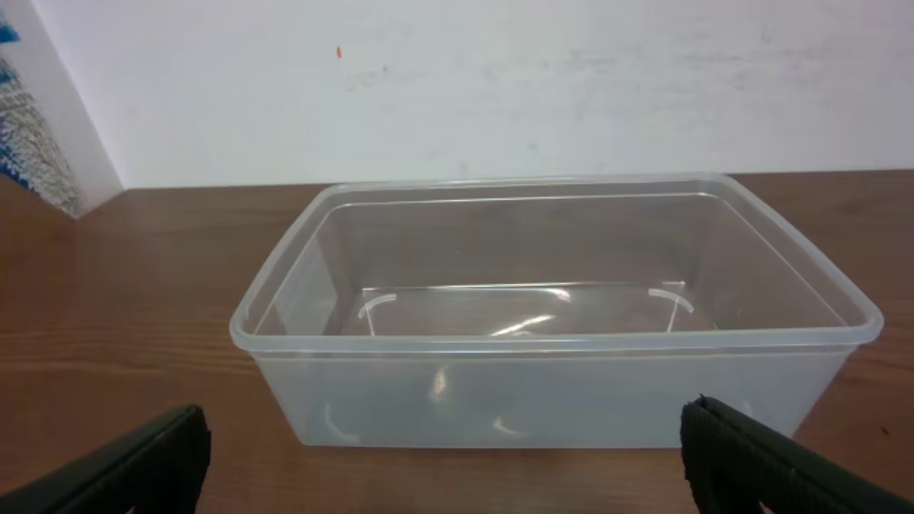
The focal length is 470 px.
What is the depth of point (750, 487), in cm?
7.3
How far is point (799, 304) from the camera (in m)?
0.262
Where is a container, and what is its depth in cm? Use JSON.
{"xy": [506, 313], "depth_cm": 38.5}
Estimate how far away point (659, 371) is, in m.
0.226
